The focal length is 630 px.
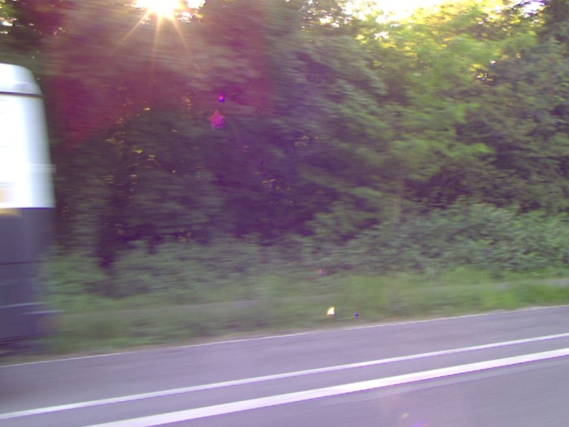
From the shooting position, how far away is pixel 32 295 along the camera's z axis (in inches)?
203

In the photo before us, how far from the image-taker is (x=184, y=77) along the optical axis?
12.2 meters

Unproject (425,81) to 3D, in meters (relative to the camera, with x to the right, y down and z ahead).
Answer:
(3.99, -3.60, 17.57)

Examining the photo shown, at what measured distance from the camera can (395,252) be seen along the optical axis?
52.8ft

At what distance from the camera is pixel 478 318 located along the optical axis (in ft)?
30.5

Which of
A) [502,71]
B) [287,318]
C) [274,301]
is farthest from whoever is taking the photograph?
[502,71]

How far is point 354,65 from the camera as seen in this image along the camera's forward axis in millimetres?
16341

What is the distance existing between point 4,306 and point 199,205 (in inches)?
399

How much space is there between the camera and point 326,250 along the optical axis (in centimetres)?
1441

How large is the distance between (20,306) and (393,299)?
6581 mm

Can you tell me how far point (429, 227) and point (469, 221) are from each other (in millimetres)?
2468

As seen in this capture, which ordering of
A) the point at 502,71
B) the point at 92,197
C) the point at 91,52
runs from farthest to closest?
the point at 502,71 > the point at 92,197 > the point at 91,52

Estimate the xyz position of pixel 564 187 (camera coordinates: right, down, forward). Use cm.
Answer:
(1119, -98, 2501)

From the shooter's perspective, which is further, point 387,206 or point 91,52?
point 387,206

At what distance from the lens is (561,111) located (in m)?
21.8

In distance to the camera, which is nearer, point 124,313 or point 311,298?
point 124,313

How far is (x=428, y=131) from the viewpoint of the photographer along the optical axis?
1763 centimetres

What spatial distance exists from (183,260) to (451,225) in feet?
27.8

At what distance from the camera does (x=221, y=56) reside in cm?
1191

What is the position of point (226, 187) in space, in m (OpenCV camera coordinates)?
(-1.51, -0.67, 16.42)

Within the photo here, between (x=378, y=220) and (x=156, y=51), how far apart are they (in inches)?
306

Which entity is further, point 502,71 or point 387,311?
point 502,71

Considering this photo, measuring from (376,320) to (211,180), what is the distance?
8.64 metres
